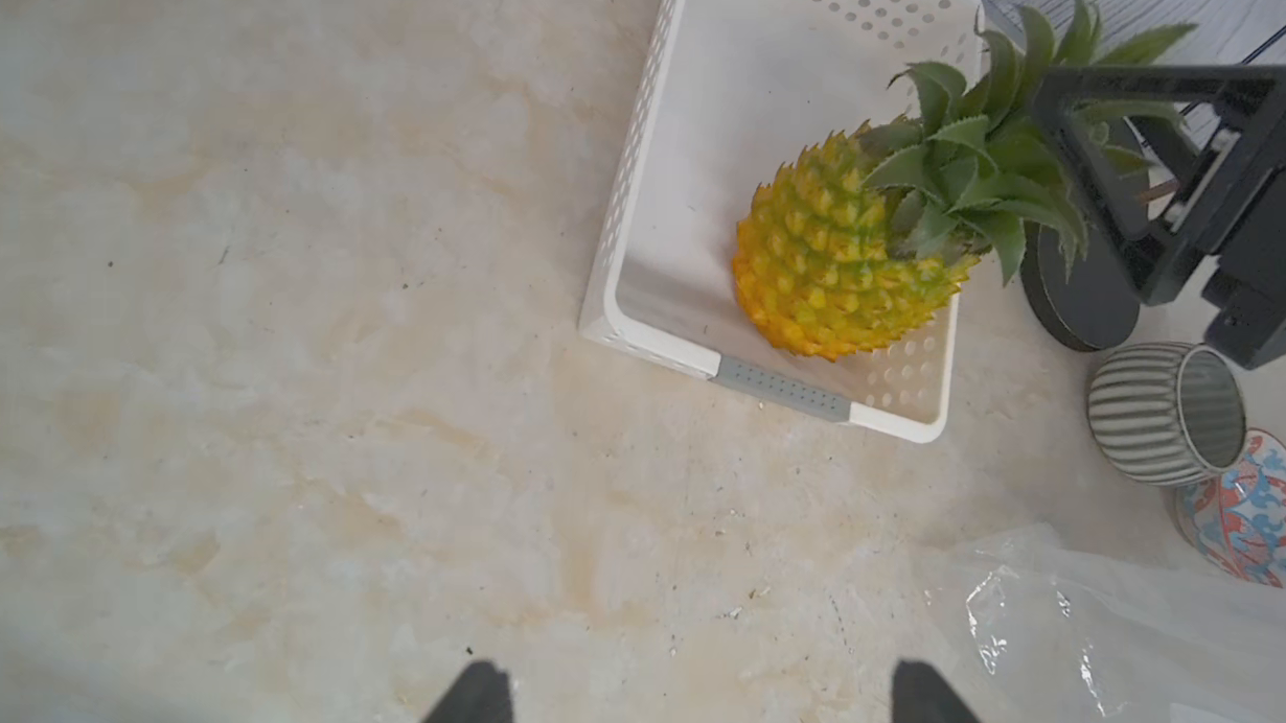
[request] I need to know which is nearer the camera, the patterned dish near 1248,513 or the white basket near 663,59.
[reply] The white basket.
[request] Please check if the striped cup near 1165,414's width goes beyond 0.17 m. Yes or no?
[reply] No.
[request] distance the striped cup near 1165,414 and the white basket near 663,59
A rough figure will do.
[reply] 0.42 m.
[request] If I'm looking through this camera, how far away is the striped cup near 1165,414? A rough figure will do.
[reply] 0.49 m.
